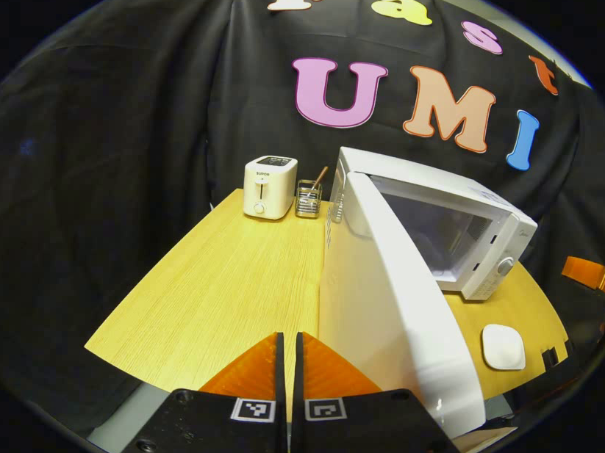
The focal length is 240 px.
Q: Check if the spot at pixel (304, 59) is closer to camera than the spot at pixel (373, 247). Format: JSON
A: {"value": false}
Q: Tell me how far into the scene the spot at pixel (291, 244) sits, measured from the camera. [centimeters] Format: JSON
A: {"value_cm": 55.3}
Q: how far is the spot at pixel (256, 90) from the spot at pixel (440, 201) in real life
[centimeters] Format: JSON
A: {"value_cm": 74.0}
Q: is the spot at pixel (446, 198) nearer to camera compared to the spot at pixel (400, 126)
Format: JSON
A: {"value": true}
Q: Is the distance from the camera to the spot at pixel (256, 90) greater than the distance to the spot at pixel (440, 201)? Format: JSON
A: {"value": true}
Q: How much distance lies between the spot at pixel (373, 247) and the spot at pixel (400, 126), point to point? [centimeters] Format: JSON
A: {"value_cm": 70.4}
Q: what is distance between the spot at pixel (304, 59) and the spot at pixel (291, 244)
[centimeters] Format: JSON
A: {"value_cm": 71.3}
